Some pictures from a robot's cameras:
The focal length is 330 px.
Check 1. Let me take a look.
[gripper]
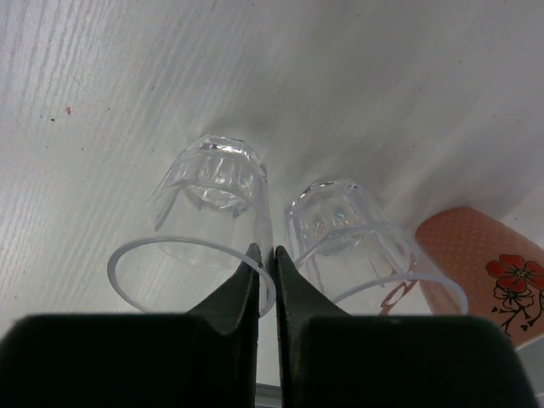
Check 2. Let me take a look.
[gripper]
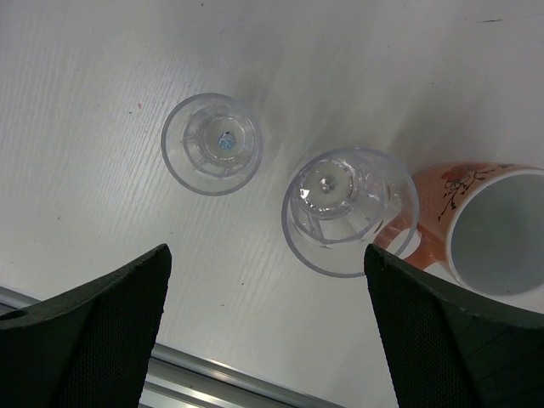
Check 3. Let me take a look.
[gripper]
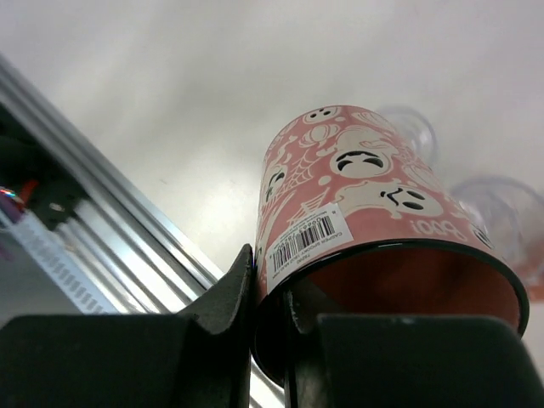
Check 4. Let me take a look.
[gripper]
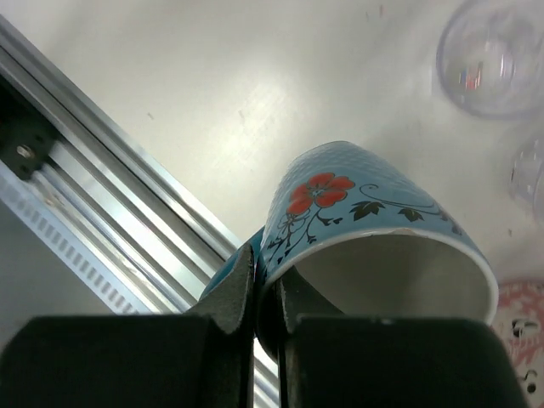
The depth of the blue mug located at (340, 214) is four inches.
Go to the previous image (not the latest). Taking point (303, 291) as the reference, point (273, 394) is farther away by eleven inches.
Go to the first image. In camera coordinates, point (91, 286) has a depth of nine inches.
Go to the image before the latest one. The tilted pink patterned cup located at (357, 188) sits four inches from the camera.
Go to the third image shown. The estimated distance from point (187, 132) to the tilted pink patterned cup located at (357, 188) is twelve inches.
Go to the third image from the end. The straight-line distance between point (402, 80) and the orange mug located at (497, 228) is five inches.
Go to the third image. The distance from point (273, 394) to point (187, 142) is twelve inches.
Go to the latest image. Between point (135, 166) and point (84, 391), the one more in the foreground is point (84, 391).
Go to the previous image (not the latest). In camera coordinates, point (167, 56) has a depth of fifteen inches.
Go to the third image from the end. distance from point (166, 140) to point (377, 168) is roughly seven inches
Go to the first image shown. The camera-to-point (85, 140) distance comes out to seven inches.
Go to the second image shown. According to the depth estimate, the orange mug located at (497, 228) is ten inches from the camera.
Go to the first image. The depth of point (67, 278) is nine inches.
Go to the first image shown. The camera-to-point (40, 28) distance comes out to five inches.
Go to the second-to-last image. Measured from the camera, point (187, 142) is fifteen inches away.
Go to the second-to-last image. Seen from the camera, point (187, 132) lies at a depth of fifteen inches.
